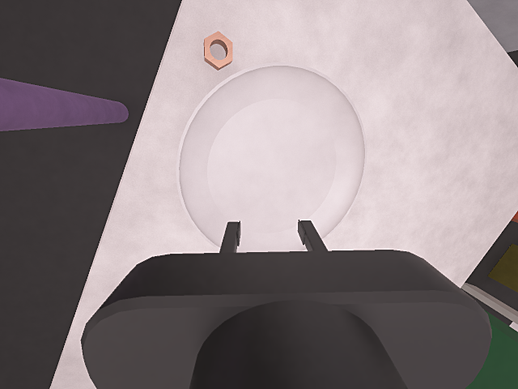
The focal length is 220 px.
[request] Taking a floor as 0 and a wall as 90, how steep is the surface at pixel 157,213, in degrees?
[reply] 0
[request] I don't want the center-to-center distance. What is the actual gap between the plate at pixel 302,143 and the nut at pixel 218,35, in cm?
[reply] 1.4
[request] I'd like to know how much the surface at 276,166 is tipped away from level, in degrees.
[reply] 0
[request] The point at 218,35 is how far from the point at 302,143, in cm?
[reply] 13.8
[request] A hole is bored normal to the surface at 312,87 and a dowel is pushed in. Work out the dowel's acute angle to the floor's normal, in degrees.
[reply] 28
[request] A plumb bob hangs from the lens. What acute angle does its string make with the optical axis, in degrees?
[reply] 25
